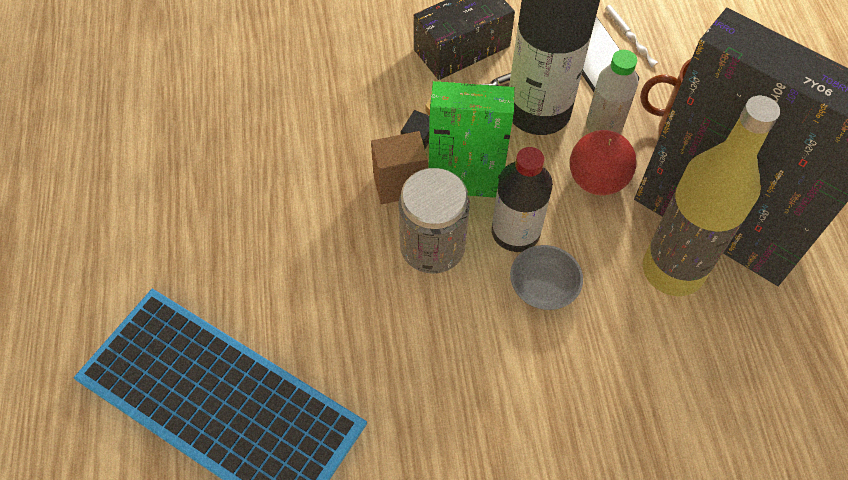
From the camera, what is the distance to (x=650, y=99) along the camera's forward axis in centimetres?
114.4

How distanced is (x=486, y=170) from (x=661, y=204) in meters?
0.221

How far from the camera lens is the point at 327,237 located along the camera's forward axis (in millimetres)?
1031

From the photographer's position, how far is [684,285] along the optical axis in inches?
38.20

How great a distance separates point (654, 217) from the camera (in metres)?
1.049

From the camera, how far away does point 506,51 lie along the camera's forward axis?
1186 millimetres

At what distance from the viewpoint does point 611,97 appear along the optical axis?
1040 millimetres

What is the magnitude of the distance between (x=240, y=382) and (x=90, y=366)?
6.58 inches

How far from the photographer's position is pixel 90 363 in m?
0.932

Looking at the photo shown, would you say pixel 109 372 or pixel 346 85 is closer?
pixel 109 372

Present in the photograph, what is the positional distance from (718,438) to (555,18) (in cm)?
49.1

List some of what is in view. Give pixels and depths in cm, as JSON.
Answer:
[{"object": "jar", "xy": [433, 220], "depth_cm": 90.8}, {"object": "bottle", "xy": [709, 204], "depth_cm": 83.4}]

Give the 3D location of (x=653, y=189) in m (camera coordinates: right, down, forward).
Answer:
(0.278, -0.061, 1.022)

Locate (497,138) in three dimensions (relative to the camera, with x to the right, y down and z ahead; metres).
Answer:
(0.083, -0.115, 0.956)

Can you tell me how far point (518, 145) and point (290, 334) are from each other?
0.387 meters

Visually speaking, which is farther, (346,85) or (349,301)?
(346,85)

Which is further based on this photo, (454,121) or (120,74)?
(120,74)

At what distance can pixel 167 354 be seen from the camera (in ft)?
3.066
